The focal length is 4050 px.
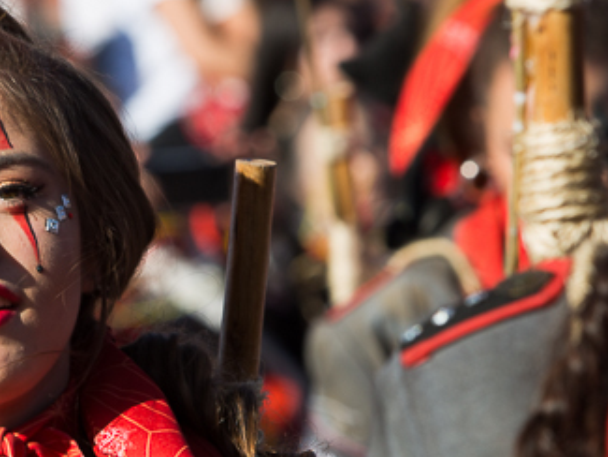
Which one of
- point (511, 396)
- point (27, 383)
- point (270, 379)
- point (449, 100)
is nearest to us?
point (511, 396)

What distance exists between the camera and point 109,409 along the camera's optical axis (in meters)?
4.96

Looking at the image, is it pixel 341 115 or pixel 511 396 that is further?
pixel 341 115

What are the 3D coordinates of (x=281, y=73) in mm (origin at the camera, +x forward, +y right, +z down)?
(12995, -72, -494)

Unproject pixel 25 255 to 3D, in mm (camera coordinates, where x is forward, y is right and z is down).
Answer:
(4758, -328, 32)

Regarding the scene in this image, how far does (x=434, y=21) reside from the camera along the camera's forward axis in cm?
880

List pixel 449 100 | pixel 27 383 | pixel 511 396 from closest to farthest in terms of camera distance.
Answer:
pixel 511 396, pixel 27 383, pixel 449 100

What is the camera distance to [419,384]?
144 inches

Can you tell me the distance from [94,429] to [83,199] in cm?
30

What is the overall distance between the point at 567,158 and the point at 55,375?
688mm

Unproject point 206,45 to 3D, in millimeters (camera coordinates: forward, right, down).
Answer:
(13761, -330, -619)

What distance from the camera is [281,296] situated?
11.8 m

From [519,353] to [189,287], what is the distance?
8.46 meters

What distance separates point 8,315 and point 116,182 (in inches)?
19.0

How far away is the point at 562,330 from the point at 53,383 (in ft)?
4.85

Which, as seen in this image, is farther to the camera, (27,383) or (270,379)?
(270,379)

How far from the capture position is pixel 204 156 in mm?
12853

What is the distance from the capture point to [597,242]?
13.9ft

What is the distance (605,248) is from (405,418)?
24cm

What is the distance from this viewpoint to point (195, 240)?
41.0 feet

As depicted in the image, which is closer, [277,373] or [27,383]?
[27,383]

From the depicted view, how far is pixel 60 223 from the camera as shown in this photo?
487 centimetres

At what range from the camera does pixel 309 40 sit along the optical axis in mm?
8929
